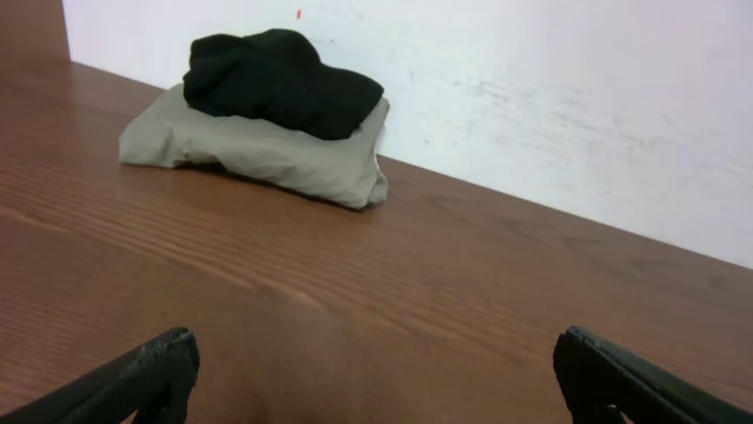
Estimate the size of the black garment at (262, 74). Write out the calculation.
Physical span ≈ 22.8 cm
Endpoints: (191, 59), (377, 100)
Apparent span = √((377 - 191)² + (100 - 59)²) = 190 px
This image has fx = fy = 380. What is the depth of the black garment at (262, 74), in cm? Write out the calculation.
Depth = focal length × physical span / apparent span = 380 × 22.8 / 190 = 45.6 cm
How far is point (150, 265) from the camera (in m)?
0.315
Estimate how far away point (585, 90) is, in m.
0.540
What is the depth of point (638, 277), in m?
0.516
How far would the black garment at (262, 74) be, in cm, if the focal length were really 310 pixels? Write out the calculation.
Depth = focal length × physical span / apparent span = 310 × 22.8 / 190 = 37.2 cm
